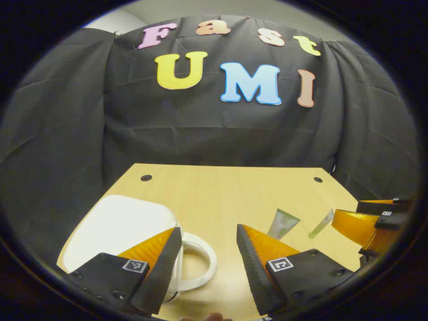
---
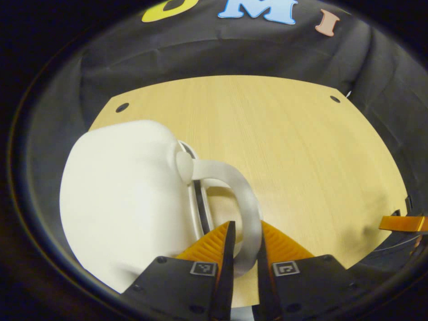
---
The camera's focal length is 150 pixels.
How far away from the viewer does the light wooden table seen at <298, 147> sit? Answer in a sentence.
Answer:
Looking through the camera, the light wooden table seen at <298, 147> is about 27.7 cm away.
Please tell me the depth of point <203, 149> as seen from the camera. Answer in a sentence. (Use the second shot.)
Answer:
Point <203, 149> is at a depth of 28.8 cm.
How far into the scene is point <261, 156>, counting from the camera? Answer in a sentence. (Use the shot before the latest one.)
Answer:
The estimated depth of point <261, 156> from the camera is 87.6 cm.
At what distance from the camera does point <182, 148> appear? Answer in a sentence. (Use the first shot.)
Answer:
The camera is separated from point <182, 148> by 87.8 cm.
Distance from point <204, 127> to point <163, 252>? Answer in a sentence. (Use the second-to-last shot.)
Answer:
distance from point <163, 252> to point <204, 127> is roughly 81.0 cm
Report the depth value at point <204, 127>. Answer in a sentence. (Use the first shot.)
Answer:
By my estimate, point <204, 127> is 83.4 cm from the camera.
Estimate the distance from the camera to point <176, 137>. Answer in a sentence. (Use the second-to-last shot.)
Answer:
By my estimate, point <176, 137> is 85.6 cm from the camera.
